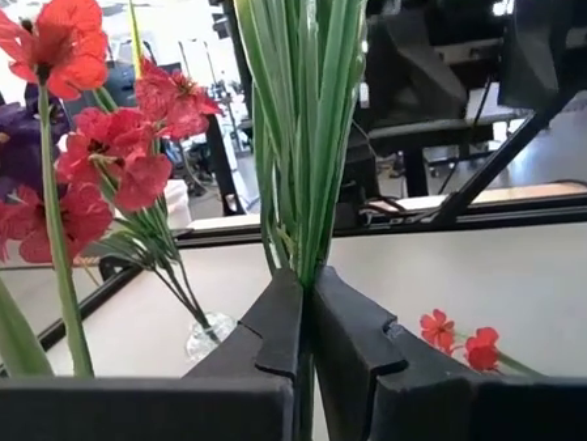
1. camera to the point at (x=300, y=306) distance pls
[millimetres] Digits only.
83
2. Is it the point at (x=437, y=393) or the point at (x=445, y=245) that's closer to the camera?
point at (x=437, y=393)
3. i need the depth for the point at (x=468, y=75)
[millimetres] Digits only.
257
4. Which has more distance from the camera: the point at (x=446, y=329) or the point at (x=402, y=271)?
point at (x=402, y=271)
5. So how far away from us is the point at (x=544, y=352) in this picture (millimetres)? Digits only.
384
6. how far apart the point at (x=437, y=393) and the point at (x=300, y=306)
[millimetres] Digits only.
41
7. What is the true 3D distance from the point at (x=544, y=352) to the point at (x=446, y=329) (millimetres)? Digits only.
83
